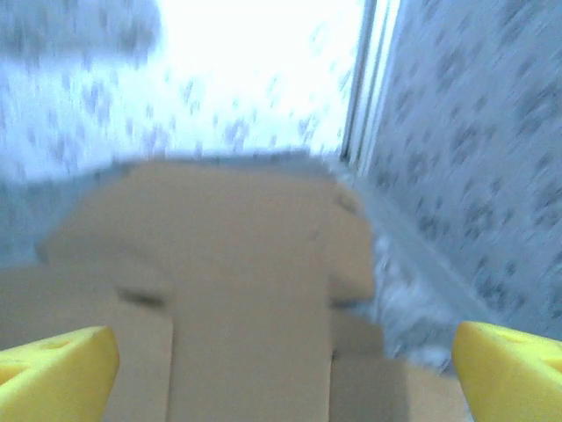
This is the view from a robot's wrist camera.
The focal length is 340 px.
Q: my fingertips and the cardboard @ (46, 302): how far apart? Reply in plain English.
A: The separation between the fingertips and the cardboard @ (46, 302) measures 280 mm.
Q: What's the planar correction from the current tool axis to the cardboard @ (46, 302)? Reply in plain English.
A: In the gripper's frame, pointing the fingers straight at the cardboard @ (46, 302) calls for a shift of 199 mm to the left and 119 mm down.
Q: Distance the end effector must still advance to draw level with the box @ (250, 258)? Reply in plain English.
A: The remaining forward travel before the fingers are even with the box @ (250, 258) is 227 mm.
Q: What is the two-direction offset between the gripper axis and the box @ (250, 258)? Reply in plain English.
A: The in-plane displacement from the gripper axis to the box @ (250, 258) amounts to 32 mm to the left and 121 mm down.
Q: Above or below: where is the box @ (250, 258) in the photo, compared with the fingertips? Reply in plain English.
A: In the photo, the box @ (250, 258) is above the fingertips.
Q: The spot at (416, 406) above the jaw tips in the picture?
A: No.
